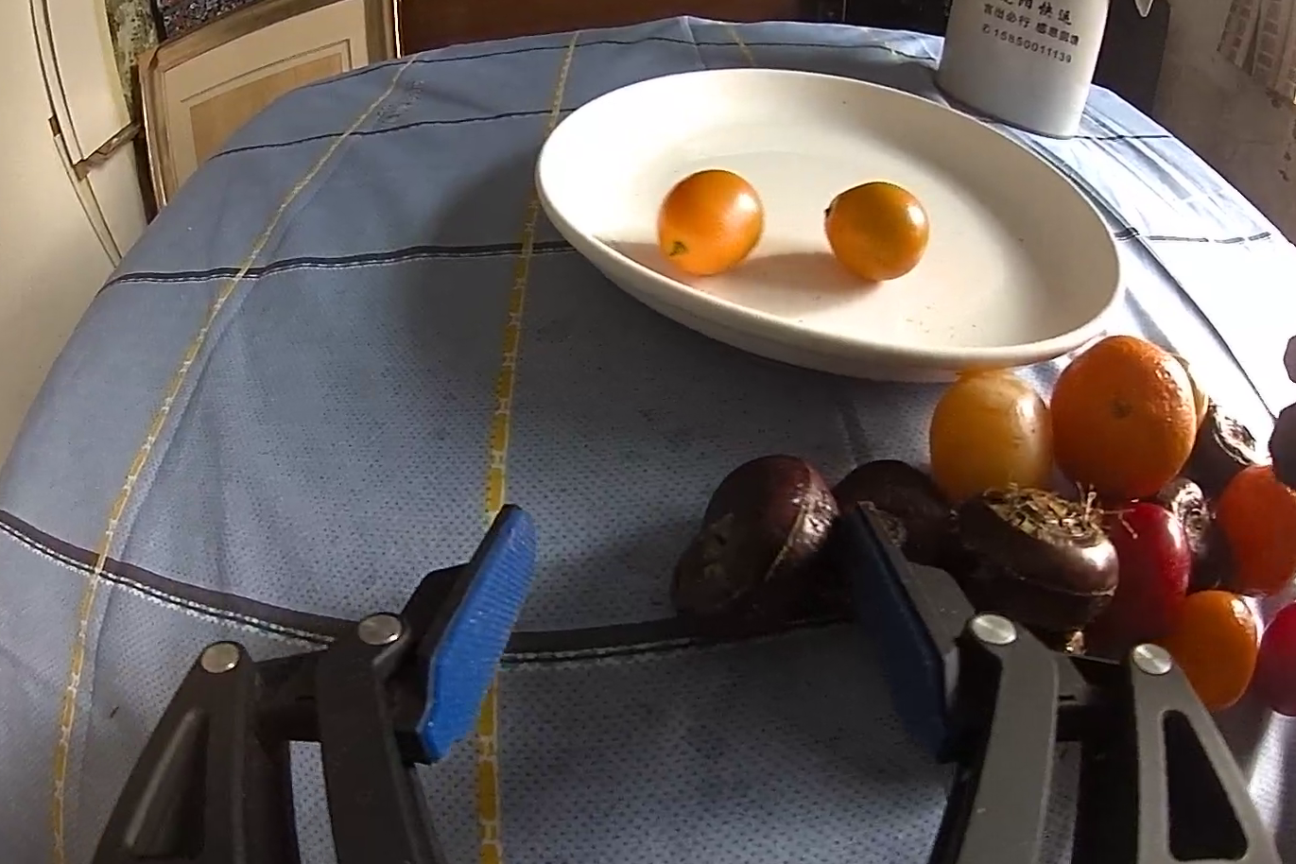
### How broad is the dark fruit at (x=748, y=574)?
Approximately 2.9 centimeters

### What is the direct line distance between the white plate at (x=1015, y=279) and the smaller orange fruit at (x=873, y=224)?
Approximately 8.5 centimeters

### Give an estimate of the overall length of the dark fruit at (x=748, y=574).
Approximately 4.0 centimeters

